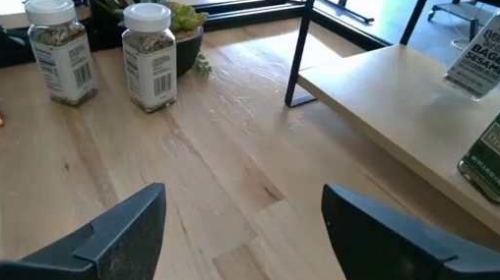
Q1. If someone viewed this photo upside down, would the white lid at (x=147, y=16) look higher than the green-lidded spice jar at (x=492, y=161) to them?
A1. No

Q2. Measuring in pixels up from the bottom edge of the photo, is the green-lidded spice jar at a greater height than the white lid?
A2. No

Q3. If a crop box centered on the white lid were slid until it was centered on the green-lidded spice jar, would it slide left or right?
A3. Right

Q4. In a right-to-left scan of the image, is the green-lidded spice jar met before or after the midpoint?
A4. Before

